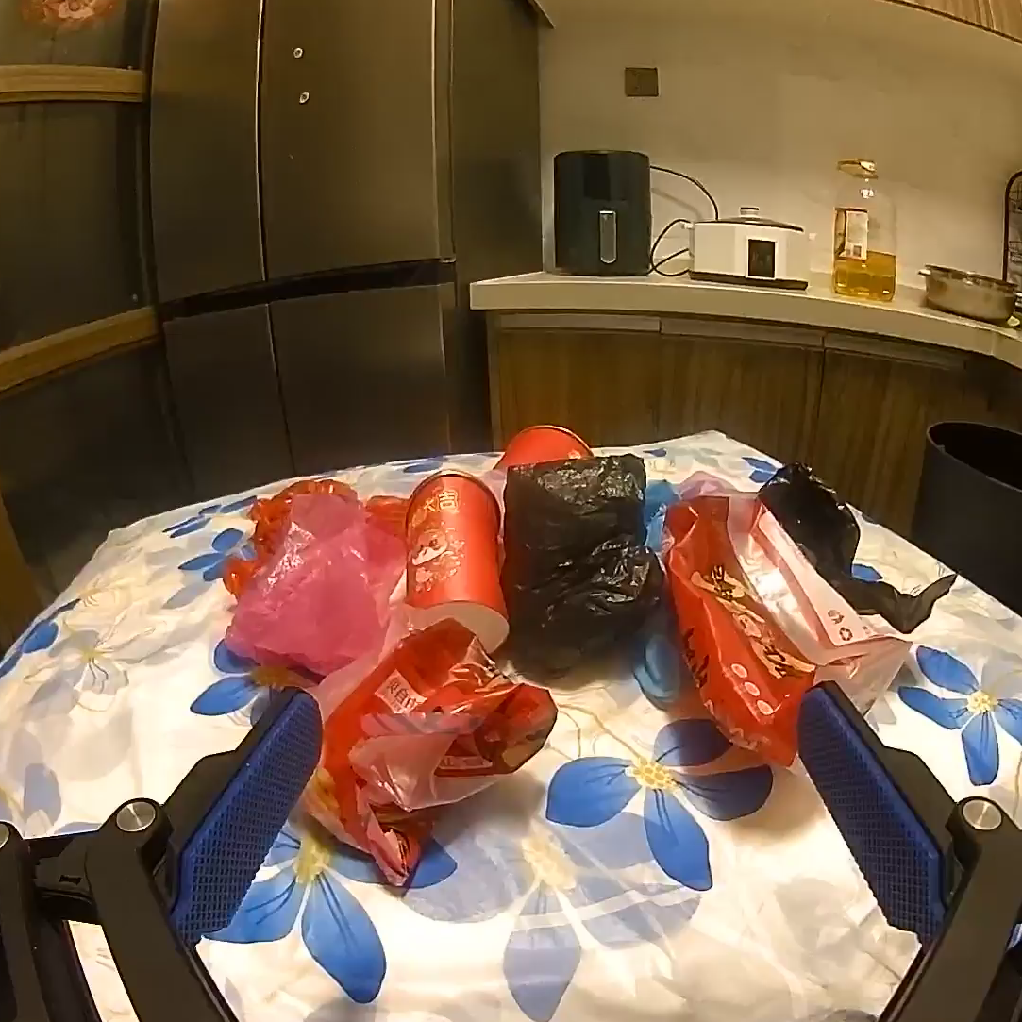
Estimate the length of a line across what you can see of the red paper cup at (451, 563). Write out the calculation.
Actual size ≈ 4.7 cm
Edges: (408, 566), (498, 560)
Size in the image = √((498 − 408)² + (566 − 560)²) = 90 px
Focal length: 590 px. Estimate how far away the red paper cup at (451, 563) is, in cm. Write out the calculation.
Depth = focal length × actual size ÷ size in the image = 590 × 4.7 ÷ 90 = 30.8 cm
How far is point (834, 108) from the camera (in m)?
1.091
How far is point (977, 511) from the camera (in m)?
0.384
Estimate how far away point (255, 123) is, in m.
0.771
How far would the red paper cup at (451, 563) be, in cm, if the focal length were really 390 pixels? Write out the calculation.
Depth = focal length × actual size ÷ size in the image = 390 × 4.7 ÷ 90 = 20.4 cm
